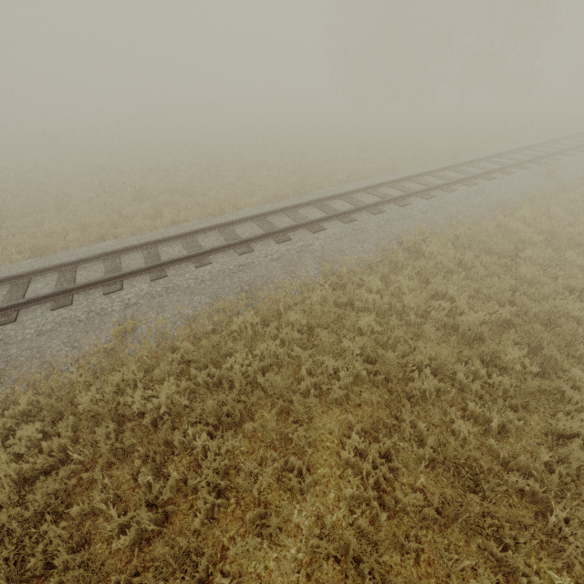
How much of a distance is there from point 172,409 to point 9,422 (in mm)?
2634

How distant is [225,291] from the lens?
7.14m

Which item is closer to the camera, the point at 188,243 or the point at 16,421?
the point at 16,421

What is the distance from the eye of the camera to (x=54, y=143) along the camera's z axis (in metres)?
27.4

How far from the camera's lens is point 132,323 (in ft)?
20.6

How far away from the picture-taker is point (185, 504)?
406cm

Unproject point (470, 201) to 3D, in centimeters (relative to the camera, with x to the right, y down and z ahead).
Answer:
(662, -337, 1084)

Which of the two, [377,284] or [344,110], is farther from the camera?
[344,110]

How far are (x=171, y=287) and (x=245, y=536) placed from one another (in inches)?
211

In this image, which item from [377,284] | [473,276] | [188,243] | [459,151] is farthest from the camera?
[459,151]

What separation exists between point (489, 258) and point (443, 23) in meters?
34.6

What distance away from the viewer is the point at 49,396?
5.51 metres

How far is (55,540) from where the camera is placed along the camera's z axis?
3.64 metres

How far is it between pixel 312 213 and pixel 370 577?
30.3ft

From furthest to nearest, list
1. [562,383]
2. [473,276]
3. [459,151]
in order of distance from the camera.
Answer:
[459,151], [473,276], [562,383]

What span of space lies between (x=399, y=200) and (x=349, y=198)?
179cm

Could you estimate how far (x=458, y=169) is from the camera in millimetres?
13414

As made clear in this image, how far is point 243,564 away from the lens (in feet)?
11.6

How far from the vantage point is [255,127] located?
3084 centimetres

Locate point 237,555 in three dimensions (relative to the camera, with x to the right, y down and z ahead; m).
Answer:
(-0.67, 3.24, 3.60)

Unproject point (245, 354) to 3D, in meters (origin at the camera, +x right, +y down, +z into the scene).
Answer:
(-0.90, 1.20, 5.59)
